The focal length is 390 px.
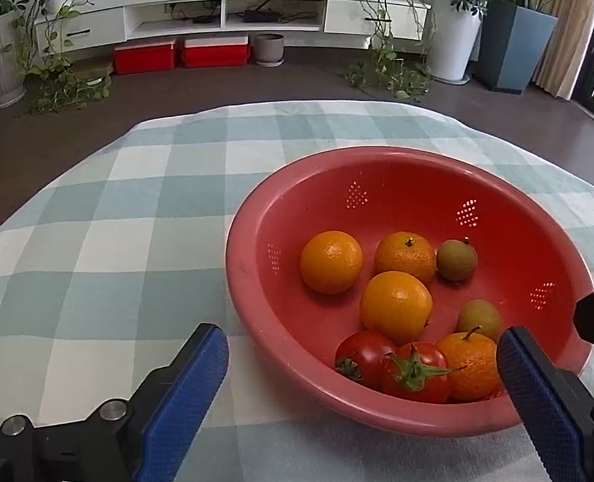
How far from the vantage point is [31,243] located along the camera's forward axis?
9.68 inches

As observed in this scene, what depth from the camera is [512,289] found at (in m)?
0.218

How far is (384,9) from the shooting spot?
1580 mm

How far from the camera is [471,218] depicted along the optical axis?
246mm

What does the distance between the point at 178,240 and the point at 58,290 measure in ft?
0.302

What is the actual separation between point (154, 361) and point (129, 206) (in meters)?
0.138

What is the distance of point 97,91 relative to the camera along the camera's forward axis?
1.595 meters

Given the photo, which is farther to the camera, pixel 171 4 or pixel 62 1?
pixel 171 4

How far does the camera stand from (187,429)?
0.287 feet

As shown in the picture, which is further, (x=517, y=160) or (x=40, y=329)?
(x=517, y=160)

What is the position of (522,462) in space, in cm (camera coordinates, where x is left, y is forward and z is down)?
(-10.7, 14.8, 11.4)

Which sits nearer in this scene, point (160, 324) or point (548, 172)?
point (160, 324)

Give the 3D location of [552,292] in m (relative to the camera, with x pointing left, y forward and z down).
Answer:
(-0.142, 0.184, 0.031)

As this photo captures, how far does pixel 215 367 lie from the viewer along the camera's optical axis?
109 millimetres

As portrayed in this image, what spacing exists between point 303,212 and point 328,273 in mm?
43

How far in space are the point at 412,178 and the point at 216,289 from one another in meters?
0.148

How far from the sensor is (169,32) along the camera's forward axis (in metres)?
1.656

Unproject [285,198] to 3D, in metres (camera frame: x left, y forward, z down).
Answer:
(0.006, 0.220, -0.024)

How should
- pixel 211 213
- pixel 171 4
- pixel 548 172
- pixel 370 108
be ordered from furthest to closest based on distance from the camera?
pixel 171 4 → pixel 370 108 → pixel 548 172 → pixel 211 213

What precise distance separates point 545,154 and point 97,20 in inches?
85.20

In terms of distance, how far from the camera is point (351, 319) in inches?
8.65

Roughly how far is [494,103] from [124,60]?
1982 mm

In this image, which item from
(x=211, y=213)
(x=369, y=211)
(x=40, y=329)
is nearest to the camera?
(x=40, y=329)
